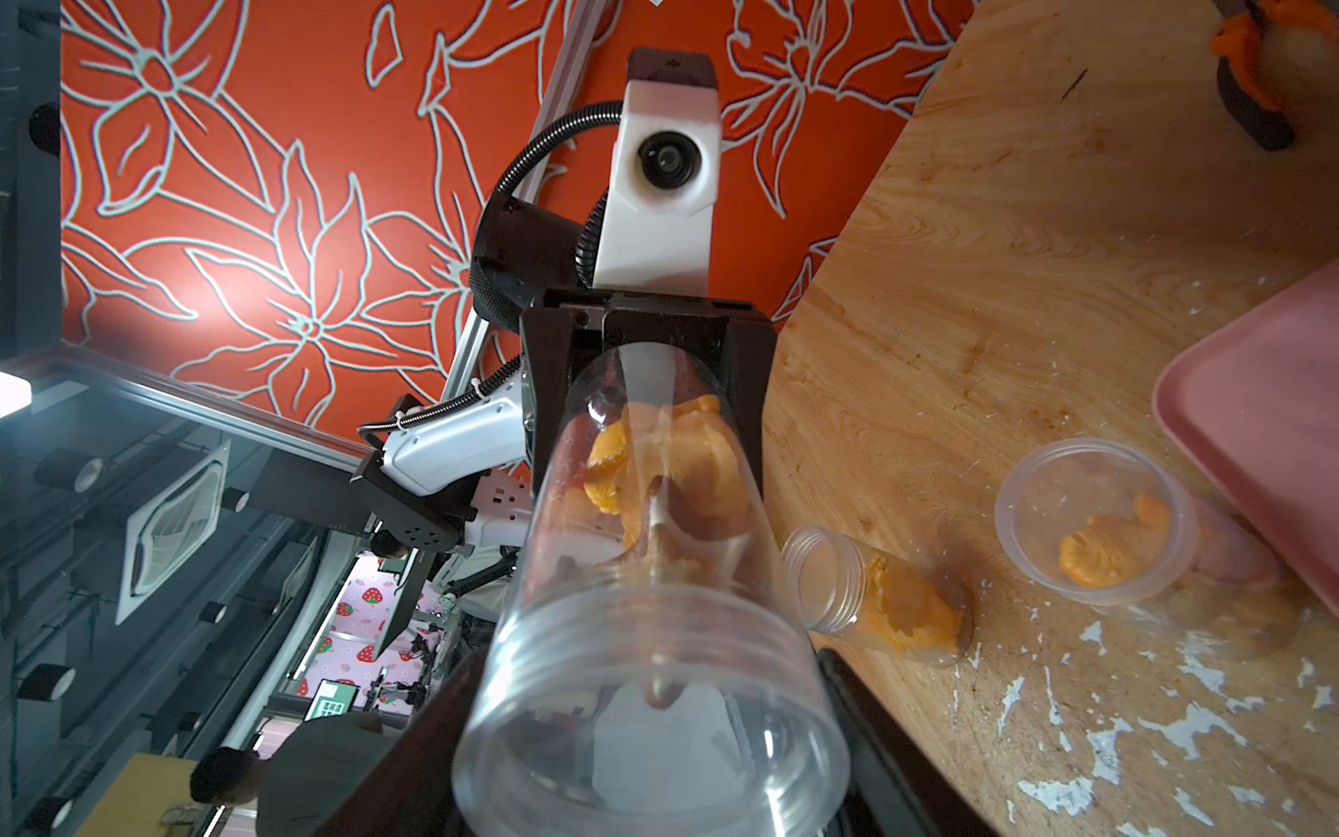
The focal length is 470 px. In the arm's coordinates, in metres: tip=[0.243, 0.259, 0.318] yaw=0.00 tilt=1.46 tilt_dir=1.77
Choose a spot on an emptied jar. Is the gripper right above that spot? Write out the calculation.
Emptied jar: at (895, 605)
Spot straight below the gripper: (658, 675)
Gap right in the picture: about -0.089 m, ignoring height (the point only appears right of the landing spot because of the viewpoint)
Gap up in the picture: about 0.125 m
Picture right, in the arm's axes = (cos(yaw), sin(yaw)) = (cos(0.00), sin(0.00)) = (1.000, 0.000)
Picture up, in the arm's axes = (-sin(yaw), cos(yaw)) = (0.000, 1.000)
Move = gap right * picture right + gap up * picture up = -0.089 * (1.000, 0.000) + 0.125 * (0.000, 1.000) = (-0.089, 0.125) m
Goal = tip + move = (0.243, 0.259) + (-0.089, 0.125) = (0.154, 0.384) m
Distance to move = sqrt((-0.089)^2 + 0.125^2) = 0.153 m
Lined up (within 0.02 m)? 0.153 >= 0.02, so no
